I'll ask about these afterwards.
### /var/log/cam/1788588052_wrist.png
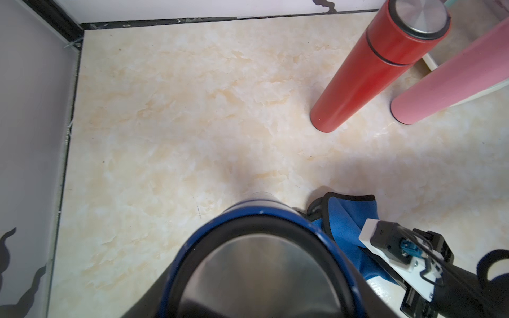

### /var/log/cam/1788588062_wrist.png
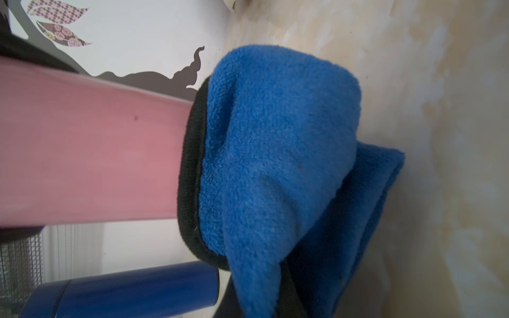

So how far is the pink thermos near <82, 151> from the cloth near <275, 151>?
7.9 centimetres
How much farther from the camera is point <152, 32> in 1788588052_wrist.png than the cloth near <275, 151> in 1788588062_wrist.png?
34.4 centimetres
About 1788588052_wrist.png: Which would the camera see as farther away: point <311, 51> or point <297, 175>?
point <311, 51>
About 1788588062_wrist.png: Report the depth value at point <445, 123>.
7.3 centimetres
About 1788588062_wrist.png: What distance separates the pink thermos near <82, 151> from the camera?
7.3 centimetres
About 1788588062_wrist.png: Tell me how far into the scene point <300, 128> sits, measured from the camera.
6.1 centimetres
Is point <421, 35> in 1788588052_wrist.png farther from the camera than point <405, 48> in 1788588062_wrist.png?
yes
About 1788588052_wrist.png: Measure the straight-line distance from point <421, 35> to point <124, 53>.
50.7 centimetres
